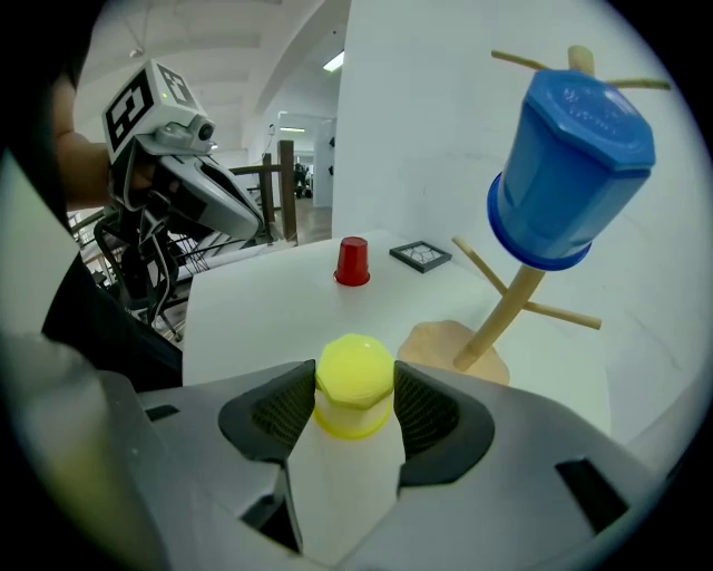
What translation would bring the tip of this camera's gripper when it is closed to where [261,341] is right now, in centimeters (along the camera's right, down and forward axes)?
(-12.5, 2.9, 10.0)

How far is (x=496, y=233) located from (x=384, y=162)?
59.1 centimetres

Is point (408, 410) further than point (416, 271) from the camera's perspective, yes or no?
No

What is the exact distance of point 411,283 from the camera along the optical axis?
13.44 inches

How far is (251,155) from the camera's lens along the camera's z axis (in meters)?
2.838

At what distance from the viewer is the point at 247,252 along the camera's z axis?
1799 mm

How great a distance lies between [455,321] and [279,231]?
244.1cm

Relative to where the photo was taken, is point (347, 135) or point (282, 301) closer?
point (282, 301)

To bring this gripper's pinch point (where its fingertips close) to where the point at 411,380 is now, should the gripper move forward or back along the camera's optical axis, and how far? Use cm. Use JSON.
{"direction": "back", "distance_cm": 1.9}

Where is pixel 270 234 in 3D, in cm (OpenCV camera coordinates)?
(-117.5, -64.9, 209.3)

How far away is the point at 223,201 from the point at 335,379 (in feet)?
0.522

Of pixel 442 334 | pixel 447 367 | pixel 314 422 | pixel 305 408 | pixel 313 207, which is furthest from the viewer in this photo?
pixel 313 207

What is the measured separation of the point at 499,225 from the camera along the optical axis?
0.257ft

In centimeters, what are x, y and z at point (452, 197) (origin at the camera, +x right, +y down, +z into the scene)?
(26.1, -22.9, 39.0)

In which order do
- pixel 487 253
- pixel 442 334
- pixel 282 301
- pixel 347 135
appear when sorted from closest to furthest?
pixel 442 334 < pixel 282 301 < pixel 487 253 < pixel 347 135

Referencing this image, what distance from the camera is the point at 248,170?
133.1cm

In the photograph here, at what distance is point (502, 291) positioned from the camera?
0.408 ft

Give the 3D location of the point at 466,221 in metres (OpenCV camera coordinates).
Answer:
(0.290, -0.161, 0.383)

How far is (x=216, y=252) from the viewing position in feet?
5.841

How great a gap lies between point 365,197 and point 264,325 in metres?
0.617

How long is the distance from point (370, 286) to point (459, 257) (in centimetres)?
29.3

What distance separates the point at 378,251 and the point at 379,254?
0.058 ft

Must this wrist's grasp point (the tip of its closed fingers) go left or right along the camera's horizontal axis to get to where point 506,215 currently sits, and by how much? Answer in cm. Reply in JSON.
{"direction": "right", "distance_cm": 8.9}

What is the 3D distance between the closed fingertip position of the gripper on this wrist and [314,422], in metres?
0.101

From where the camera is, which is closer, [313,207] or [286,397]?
[286,397]

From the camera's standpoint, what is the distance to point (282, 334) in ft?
0.727

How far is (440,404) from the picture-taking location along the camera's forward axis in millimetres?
61
